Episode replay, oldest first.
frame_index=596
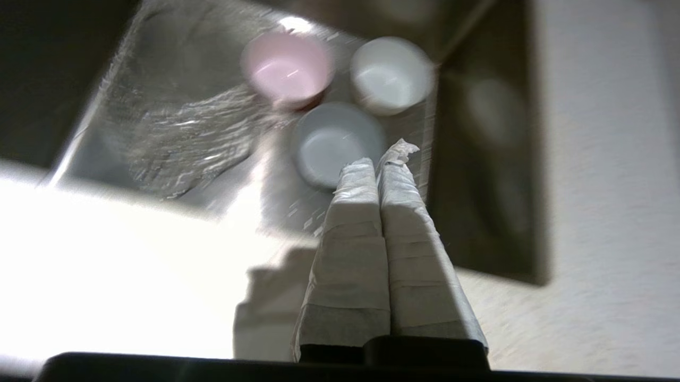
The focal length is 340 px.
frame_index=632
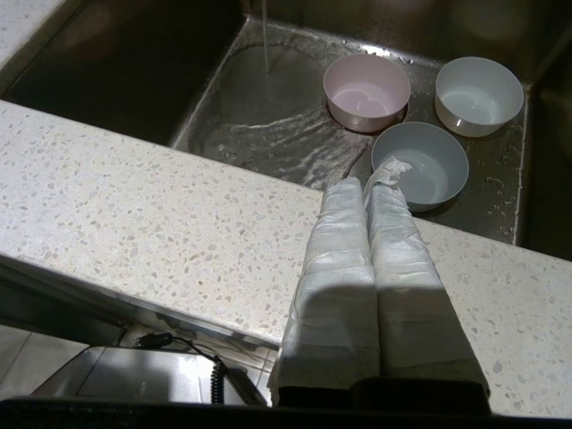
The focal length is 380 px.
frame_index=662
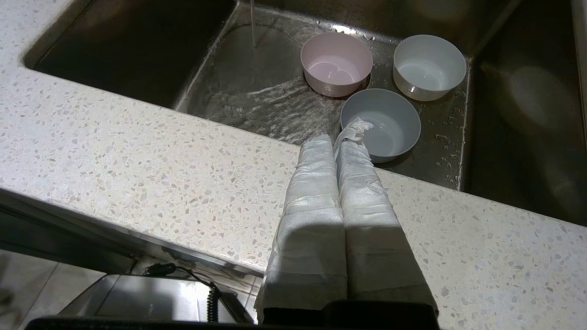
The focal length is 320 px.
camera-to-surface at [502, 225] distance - 22.7 cm
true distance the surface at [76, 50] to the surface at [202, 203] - 24.5 cm
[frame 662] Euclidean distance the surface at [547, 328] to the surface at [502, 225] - 6.8 cm
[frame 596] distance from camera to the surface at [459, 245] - 40.8 cm
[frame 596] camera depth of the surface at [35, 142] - 38.0 cm
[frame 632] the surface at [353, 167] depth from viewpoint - 51.5 cm
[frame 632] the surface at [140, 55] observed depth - 45.7 cm
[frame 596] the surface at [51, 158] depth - 40.8 cm
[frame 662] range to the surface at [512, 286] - 20.7 cm
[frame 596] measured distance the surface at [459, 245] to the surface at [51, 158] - 49.8 cm
